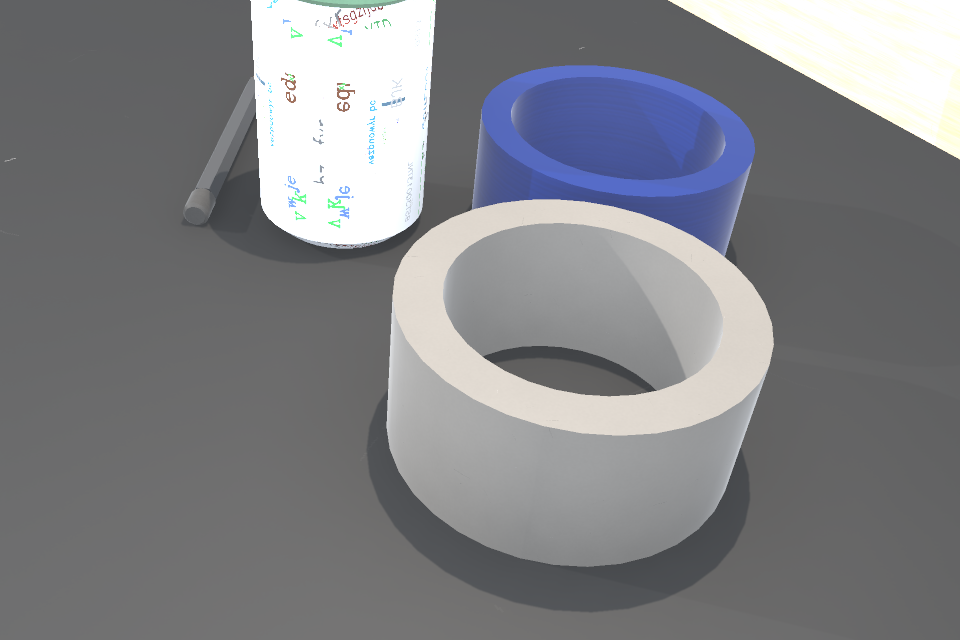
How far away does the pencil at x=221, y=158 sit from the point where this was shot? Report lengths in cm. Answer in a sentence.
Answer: The camera depth at the pencil at x=221, y=158 is 39.2cm.
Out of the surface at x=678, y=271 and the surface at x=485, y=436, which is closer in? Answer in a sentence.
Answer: Between the surface at x=678, y=271 and the surface at x=485, y=436, the one closer to the camera is the surface at x=485, y=436.
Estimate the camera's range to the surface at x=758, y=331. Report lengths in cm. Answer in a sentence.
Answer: The range from the camera to the surface at x=758, y=331 is 27.1cm.
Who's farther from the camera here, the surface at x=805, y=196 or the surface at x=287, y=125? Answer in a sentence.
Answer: For the surface at x=805, y=196 versus the surface at x=287, y=125, the deeper object is the surface at x=805, y=196.
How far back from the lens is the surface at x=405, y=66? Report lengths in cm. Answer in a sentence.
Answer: In camera coordinates, the surface at x=405, y=66 has a depth of 32.7cm.
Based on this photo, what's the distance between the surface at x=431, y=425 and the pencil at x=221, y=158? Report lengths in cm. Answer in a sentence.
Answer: The 3D distance between the surface at x=431, y=425 and the pencil at x=221, y=158 comes to 18.4cm.
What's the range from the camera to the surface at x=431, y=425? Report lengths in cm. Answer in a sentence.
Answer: The camera's distance to the surface at x=431, y=425 comes out to 25.7cm.
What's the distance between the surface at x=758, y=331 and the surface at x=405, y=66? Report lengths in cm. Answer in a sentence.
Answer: Taking depth into account, the surface at x=758, y=331 and the surface at x=405, y=66 are 14.1cm apart.
